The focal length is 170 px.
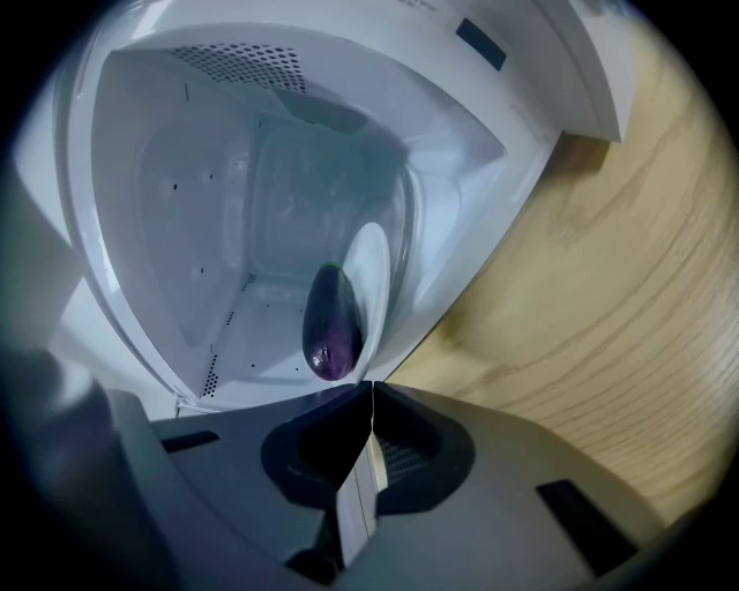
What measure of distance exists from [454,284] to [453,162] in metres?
0.08

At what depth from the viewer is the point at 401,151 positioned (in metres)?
0.14

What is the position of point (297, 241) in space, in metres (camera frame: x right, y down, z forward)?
(-0.142, -0.101, 0.304)

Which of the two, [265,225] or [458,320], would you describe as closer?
[458,320]

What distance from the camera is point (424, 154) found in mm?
116

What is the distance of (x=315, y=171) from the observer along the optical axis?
0.23 metres

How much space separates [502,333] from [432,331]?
0.07 meters

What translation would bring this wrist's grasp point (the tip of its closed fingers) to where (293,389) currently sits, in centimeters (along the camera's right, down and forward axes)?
(-9.8, 7.2, 9.6)

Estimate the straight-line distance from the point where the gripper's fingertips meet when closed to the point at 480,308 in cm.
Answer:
9.7

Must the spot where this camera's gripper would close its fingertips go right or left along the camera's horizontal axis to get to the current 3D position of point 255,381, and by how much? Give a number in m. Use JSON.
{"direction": "left", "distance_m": 0.145}

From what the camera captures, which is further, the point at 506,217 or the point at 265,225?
the point at 265,225

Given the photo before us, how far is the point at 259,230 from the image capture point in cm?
26.7

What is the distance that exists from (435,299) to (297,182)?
27.6cm

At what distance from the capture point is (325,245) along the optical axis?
0.32 metres

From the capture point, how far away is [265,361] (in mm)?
215

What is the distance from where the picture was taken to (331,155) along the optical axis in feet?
0.72

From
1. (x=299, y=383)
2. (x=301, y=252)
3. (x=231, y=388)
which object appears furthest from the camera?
(x=301, y=252)

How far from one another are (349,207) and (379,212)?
0.416 ft

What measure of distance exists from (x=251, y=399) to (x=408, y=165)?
11.95 inches

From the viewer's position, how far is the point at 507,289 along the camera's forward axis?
3.89 inches

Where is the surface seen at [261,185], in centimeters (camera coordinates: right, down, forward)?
(-17.7, -17.5, 22.1)

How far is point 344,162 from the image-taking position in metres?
0.23

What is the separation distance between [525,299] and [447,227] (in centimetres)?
6.6

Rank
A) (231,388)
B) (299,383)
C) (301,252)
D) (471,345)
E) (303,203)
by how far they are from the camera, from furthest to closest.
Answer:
(301,252) → (303,203) → (299,383) → (231,388) → (471,345)

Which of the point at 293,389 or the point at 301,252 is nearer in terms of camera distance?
the point at 293,389

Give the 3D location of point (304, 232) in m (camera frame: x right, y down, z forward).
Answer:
(-0.126, -0.115, 0.296)

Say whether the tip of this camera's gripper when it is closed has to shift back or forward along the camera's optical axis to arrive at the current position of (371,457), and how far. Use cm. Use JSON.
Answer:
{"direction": "forward", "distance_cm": 7.3}
